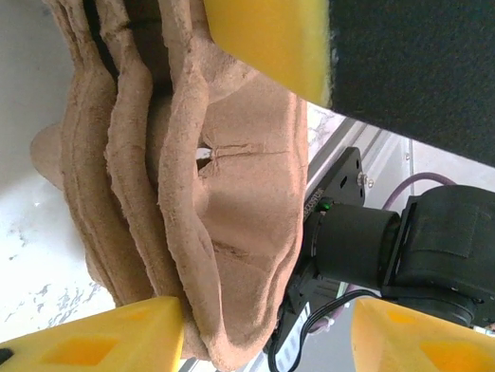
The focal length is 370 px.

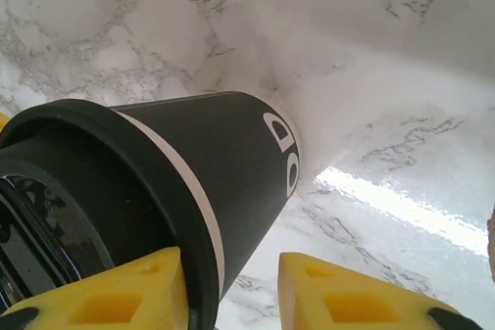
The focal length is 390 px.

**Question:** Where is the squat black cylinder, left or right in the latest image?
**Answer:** Left

